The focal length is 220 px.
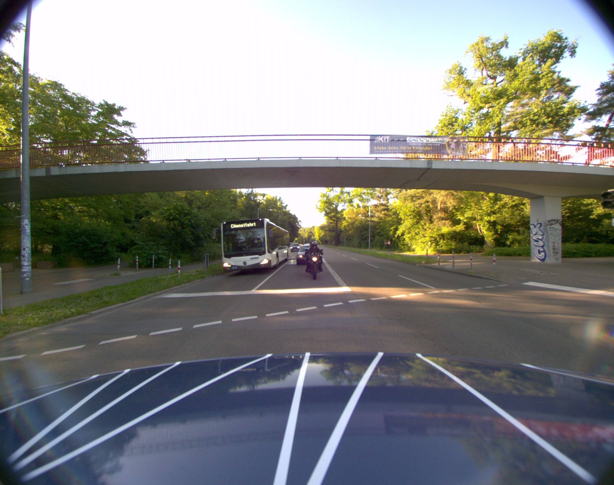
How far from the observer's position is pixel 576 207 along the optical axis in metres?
18.6

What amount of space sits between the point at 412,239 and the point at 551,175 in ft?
51.7

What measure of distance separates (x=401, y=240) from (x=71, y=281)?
3123 cm

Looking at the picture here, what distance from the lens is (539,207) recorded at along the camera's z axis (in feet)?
41.7

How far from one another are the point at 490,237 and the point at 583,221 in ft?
32.7

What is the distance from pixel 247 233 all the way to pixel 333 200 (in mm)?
57233

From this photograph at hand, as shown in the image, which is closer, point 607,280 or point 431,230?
point 607,280

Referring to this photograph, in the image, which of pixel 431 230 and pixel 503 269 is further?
pixel 431 230

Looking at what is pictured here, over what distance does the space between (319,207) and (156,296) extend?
68613mm

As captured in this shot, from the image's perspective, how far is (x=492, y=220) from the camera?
823 inches

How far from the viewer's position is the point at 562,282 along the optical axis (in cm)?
821

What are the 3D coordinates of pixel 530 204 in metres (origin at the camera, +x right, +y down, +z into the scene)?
(13.59, -2.48, 13.16)

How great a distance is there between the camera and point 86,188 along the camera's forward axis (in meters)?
12.3

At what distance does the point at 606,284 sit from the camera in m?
7.78

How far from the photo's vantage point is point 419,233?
81.0 ft

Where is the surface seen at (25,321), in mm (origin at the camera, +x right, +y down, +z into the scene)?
(-6510, 1773, 4962)

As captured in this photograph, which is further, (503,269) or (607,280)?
(503,269)

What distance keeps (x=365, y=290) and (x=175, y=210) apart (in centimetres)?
1718

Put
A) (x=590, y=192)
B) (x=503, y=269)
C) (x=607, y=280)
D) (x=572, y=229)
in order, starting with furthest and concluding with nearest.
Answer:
1. (x=572, y=229)
2. (x=590, y=192)
3. (x=503, y=269)
4. (x=607, y=280)

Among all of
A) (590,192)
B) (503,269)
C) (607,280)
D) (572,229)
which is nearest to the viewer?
(607,280)

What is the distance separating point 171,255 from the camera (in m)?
15.8

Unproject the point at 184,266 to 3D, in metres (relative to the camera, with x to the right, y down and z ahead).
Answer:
(-9.33, 1.63, 16.21)

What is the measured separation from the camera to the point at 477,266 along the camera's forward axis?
42.3ft
